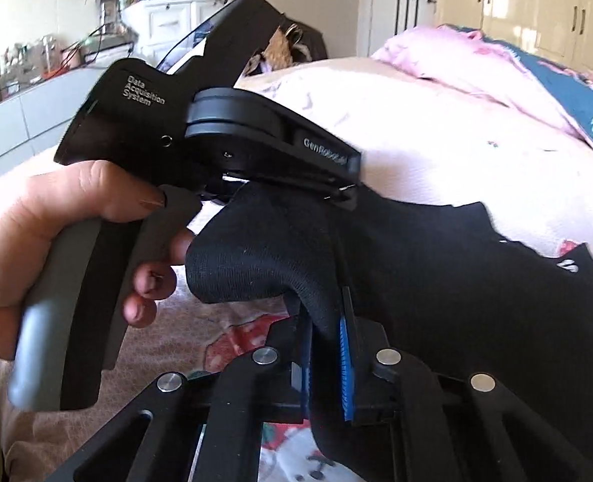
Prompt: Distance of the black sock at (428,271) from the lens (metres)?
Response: Maybe 0.193 m.

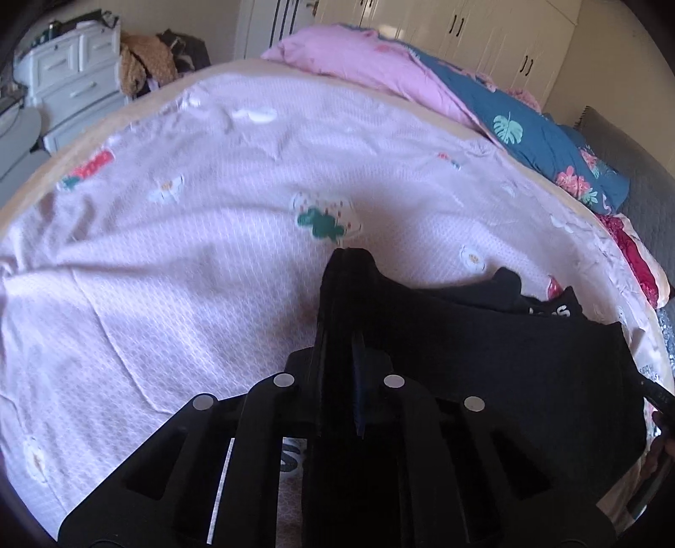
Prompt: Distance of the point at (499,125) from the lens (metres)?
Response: Maybe 0.654 m.

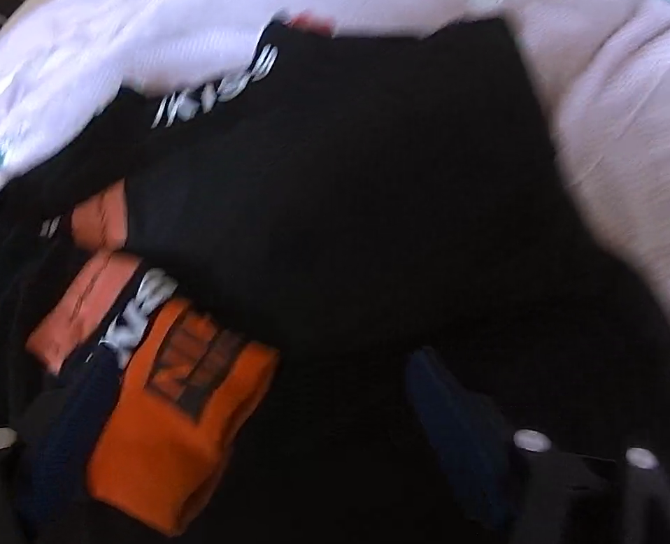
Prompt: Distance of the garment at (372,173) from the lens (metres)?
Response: Maybe 0.189 m.

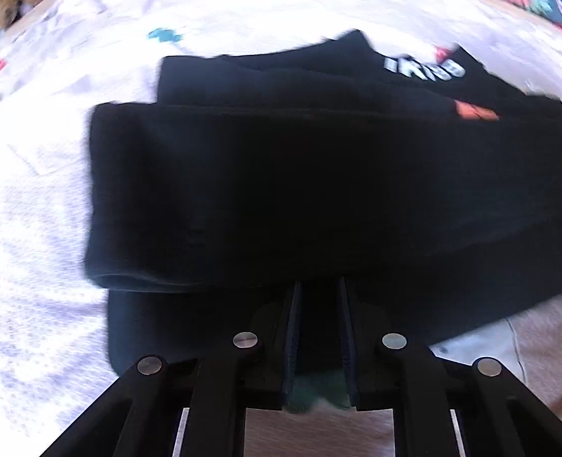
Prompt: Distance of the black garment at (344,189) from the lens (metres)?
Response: Maybe 0.126 m.

